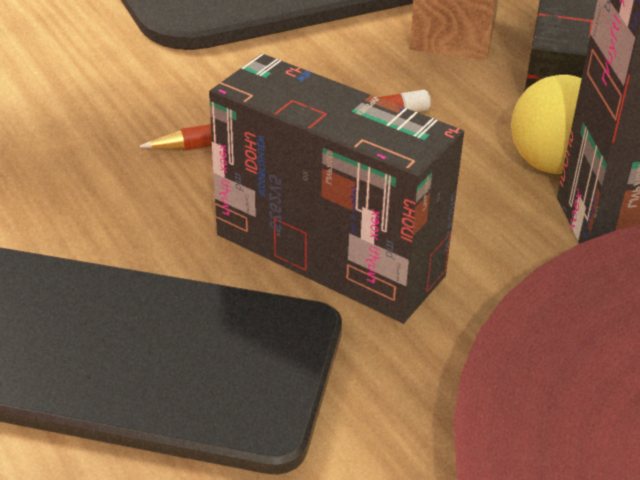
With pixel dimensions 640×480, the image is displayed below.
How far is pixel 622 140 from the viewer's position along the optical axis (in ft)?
1.23

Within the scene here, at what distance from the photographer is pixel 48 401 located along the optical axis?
0.34m

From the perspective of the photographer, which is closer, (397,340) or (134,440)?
(134,440)

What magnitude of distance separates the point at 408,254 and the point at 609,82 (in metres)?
0.09

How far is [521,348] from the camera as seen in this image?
0.35m

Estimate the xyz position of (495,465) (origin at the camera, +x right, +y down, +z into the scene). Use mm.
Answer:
(50, 64, 311)

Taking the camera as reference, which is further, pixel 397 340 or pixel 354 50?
pixel 354 50

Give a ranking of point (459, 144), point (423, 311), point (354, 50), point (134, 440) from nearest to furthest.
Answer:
point (134, 440), point (459, 144), point (423, 311), point (354, 50)

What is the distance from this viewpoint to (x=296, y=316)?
37.2cm

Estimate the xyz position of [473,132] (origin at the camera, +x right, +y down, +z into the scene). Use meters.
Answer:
(0.066, -0.046, 0.470)

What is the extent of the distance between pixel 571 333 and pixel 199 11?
10.21 inches

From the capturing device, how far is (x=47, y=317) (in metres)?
0.37

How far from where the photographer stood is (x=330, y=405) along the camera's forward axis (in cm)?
35.3

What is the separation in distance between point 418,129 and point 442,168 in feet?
0.05

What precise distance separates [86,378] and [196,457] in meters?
0.05

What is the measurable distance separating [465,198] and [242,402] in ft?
0.47

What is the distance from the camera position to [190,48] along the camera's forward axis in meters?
0.51

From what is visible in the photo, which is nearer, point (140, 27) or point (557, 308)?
point (557, 308)

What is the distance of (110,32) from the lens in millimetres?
528

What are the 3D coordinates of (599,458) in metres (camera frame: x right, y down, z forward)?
(0.085, 0.067, 0.333)

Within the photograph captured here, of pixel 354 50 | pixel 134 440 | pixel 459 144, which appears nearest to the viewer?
pixel 134 440

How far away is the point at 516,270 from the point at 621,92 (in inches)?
3.06

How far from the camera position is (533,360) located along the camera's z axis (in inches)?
13.64
